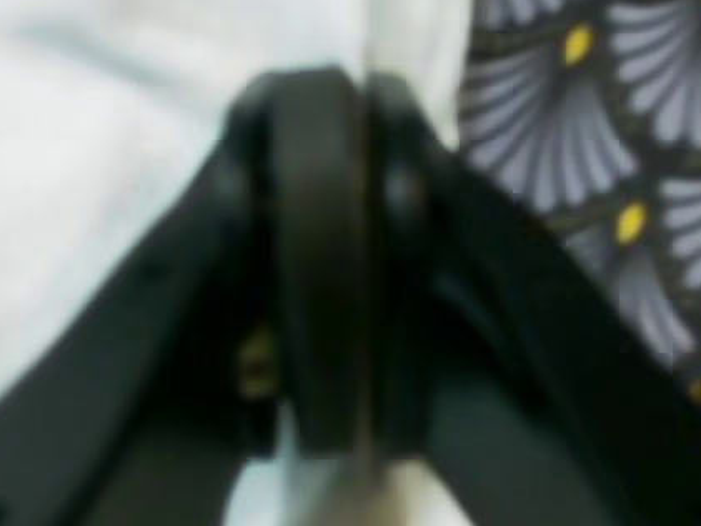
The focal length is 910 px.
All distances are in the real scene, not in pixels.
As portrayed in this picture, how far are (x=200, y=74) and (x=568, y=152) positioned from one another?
5.4cm

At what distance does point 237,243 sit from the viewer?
0.091 metres

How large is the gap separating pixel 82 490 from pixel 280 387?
0.041 meters

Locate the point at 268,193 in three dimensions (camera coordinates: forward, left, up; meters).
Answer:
(0.096, 0.009, 0.007)

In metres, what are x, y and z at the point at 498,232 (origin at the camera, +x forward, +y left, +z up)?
(0.089, -0.014, 0.003)

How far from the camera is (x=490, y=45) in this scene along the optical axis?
129 mm

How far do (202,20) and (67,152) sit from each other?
0.95 inches

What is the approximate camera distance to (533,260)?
0.282 ft

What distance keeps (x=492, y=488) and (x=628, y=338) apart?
19mm

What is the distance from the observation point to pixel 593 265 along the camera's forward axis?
13.2 centimetres

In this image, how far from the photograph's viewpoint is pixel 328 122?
9.8 centimetres

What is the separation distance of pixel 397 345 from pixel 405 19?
0.047 meters

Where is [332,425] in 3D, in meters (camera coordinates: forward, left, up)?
(0.098, 0.002, -0.017)

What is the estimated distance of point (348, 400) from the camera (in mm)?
97

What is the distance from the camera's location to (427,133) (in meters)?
0.103

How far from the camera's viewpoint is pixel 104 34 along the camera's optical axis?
0.376ft

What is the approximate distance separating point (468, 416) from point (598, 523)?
0.026m

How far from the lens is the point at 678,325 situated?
0.442 feet
